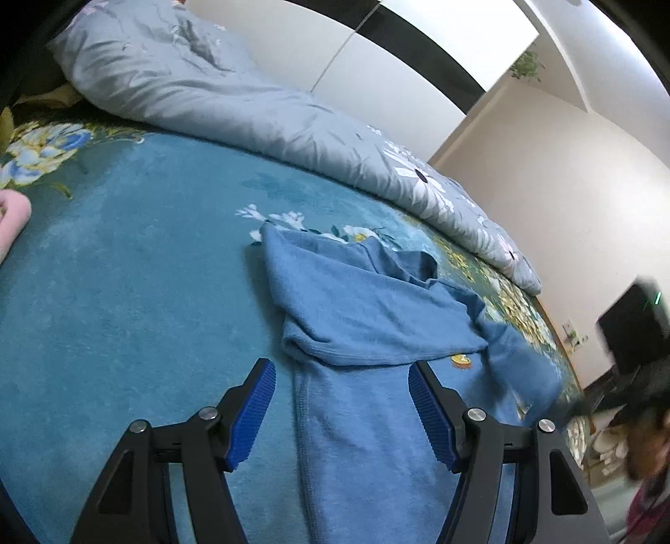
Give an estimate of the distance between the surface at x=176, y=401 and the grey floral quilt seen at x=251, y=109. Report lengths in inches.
17.3
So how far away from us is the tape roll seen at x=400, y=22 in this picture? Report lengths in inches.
No tape roll in this image.
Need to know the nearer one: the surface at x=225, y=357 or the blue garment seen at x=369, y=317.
surface at x=225, y=357
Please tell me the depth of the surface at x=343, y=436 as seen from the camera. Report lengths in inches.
6.1
